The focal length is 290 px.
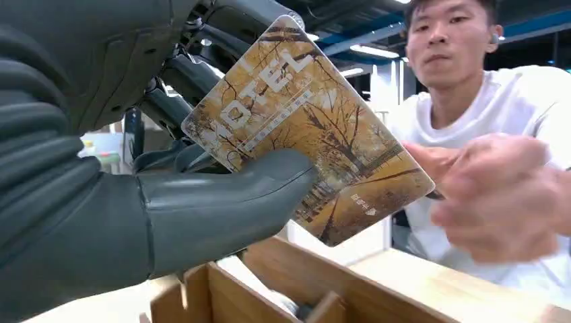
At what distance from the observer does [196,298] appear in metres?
0.160

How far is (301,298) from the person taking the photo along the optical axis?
6.21 inches

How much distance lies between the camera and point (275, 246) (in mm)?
171

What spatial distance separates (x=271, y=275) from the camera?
0.574 ft

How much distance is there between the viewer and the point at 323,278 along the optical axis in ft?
0.479

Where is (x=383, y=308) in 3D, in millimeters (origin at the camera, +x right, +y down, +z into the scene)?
(42, 62, 124)

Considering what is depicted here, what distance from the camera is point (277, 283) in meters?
0.171

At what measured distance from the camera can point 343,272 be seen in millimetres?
137

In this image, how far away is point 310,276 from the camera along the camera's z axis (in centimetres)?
15.2

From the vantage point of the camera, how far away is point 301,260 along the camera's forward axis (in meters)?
0.156
